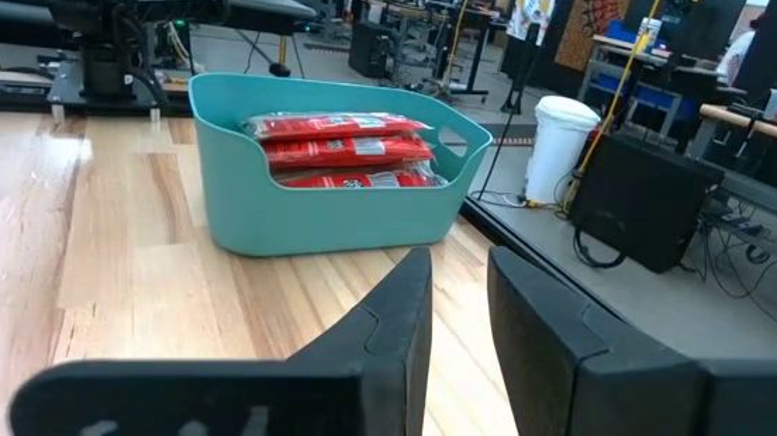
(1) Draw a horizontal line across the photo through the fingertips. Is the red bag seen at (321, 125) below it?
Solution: No.
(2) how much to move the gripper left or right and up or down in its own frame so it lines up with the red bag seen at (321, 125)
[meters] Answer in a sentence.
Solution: The sideways and vertical offset from the gripper's axis to the red bag seen at (321, 125) is 0.106 meters to the left and 0.044 meters down.
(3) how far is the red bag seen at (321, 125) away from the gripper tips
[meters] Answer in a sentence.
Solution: The straight-line distance between the gripper tips and the red bag seen at (321, 125) is 0.349 meters.
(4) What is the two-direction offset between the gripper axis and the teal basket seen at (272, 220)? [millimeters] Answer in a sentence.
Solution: The in-plane displacement from the gripper axis to the teal basket seen at (272, 220) amounts to 132 millimeters to the left and 102 millimeters down.
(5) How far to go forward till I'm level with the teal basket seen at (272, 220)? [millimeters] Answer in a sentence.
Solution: The teal basket seen at (272, 220) lies ahead of the gripper tips, along the gripper axis, by 242 millimeters.
